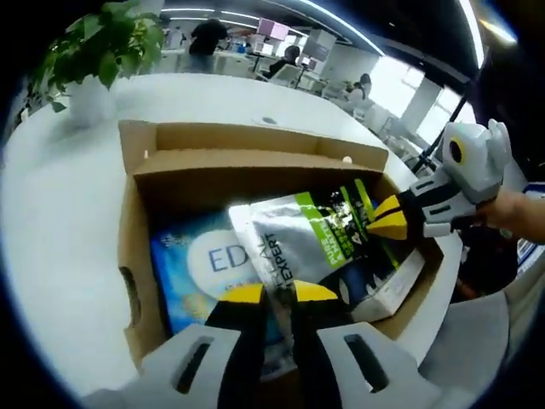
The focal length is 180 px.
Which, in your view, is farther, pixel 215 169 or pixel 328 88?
pixel 328 88

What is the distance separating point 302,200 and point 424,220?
12.8 centimetres

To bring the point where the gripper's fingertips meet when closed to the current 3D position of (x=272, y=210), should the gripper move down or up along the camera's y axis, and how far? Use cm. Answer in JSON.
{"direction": "up", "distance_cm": 4.4}

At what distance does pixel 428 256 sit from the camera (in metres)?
0.170

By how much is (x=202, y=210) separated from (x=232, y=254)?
0.142 ft

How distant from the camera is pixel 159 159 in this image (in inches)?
5.24

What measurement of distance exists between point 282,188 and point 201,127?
0.164 metres

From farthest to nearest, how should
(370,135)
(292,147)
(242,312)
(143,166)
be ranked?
(370,135), (292,147), (143,166), (242,312)

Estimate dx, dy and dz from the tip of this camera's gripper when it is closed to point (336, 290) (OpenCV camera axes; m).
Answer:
(0.051, 0.023, 0.009)

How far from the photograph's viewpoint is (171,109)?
0.331 metres

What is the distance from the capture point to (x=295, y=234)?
0.462 feet

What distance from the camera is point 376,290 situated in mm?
133

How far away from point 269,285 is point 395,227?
0.136 meters

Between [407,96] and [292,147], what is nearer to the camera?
[292,147]

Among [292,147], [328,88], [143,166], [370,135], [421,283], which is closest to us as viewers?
[143,166]

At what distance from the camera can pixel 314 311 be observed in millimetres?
70

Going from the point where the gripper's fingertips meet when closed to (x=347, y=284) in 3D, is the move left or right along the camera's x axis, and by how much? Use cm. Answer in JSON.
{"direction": "right", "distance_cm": 6.1}

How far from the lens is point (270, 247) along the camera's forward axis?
133 mm

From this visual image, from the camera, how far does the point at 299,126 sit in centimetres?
46.9

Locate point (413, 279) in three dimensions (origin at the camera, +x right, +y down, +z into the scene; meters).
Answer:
(0.145, 0.082, 0.141)

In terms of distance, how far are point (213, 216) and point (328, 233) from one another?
100mm

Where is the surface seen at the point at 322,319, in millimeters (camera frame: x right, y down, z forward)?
(18, 50, 63)

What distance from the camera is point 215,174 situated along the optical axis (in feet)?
0.393

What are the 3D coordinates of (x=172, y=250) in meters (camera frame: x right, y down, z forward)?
(-0.083, 0.037, 0.119)

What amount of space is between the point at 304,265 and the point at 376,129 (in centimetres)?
533.4

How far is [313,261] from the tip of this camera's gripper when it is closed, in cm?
3.3

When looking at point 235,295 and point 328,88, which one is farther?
point 328,88
